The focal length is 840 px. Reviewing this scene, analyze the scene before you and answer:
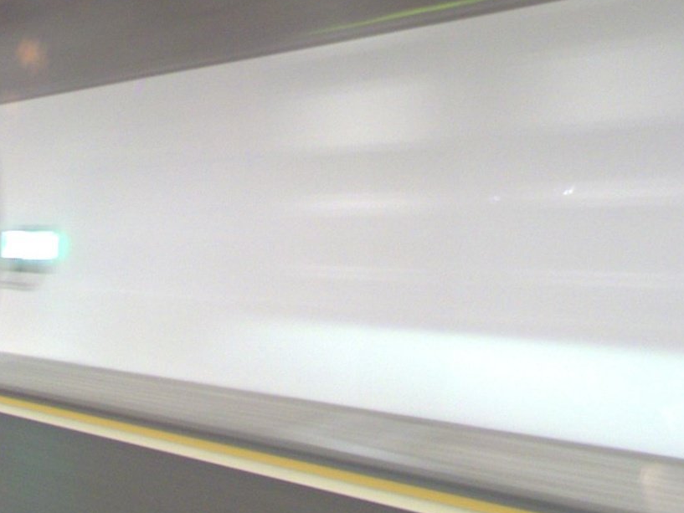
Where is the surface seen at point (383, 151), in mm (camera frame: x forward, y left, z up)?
(6981, -332, 851)

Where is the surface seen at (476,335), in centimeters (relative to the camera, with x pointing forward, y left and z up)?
(648, -100, -57)

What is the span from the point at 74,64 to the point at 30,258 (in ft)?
7.91

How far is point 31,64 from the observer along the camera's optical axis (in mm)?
9151

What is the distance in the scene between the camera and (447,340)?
6.62 m

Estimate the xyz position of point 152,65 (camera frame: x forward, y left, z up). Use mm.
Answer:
(8171, 1906, 1860)

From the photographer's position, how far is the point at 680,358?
5669mm

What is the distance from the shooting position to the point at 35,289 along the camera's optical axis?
32.0 ft

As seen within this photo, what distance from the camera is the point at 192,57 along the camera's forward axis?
7.88m

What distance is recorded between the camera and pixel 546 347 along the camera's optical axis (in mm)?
6145

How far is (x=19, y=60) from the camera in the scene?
9.24 m

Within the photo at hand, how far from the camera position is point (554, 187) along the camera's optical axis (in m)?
6.22

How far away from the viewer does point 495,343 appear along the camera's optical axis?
6.38 metres

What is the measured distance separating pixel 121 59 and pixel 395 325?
156 inches
